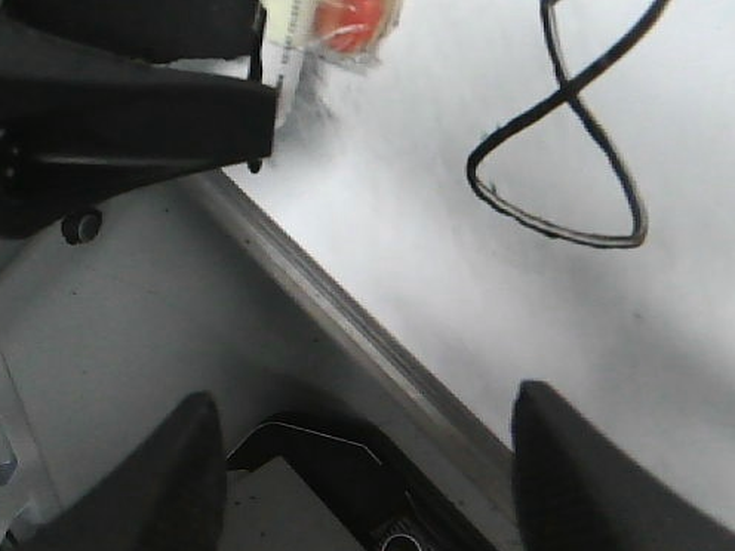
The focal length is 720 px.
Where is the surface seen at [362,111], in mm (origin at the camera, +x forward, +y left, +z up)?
(218, 2, 50)

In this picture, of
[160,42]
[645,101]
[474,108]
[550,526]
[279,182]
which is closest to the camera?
[550,526]

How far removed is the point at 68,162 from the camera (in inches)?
6.97

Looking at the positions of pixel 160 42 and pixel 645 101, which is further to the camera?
pixel 160 42

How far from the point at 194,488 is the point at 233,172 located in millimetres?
190

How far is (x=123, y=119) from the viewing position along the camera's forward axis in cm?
17.4

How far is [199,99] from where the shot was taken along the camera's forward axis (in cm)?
17.5

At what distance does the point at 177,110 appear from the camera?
6.90 inches

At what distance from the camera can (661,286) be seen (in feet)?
0.577

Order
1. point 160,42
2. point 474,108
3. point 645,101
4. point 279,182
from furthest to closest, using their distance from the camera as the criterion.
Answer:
point 279,182 → point 160,42 → point 474,108 → point 645,101

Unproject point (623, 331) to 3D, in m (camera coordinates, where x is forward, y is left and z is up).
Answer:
(0.188, -0.065, -0.014)

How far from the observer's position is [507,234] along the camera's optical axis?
0.654ft

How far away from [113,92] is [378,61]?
0.077m

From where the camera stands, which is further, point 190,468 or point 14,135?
point 14,135

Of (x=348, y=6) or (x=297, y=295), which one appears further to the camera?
(x=297, y=295)

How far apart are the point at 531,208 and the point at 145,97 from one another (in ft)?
0.331

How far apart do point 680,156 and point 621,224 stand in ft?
0.073

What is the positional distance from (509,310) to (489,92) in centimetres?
6.3

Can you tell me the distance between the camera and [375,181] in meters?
0.225

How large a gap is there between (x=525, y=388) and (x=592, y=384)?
0.099m

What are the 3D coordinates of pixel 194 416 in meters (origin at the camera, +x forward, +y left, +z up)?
(0.104, 0.024, -0.020)

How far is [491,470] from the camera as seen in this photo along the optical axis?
0.770 feet

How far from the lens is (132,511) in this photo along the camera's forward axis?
0.082 m
